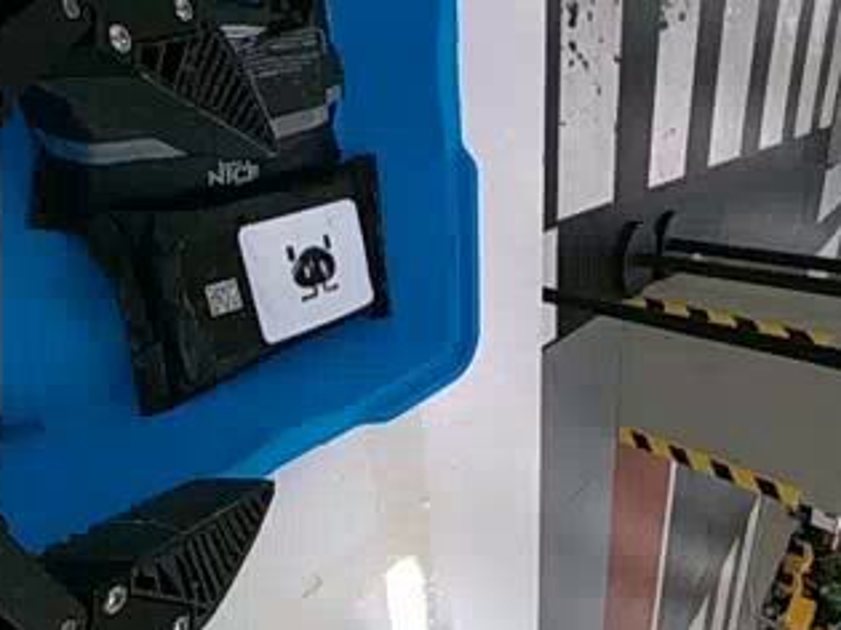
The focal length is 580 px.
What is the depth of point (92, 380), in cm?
24.6
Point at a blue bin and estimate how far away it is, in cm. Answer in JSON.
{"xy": [92, 457], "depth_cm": 22.5}
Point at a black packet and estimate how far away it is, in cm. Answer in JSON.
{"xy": [166, 249], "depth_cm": 23.4}
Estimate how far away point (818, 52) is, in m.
4.34
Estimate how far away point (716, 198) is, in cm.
323.8
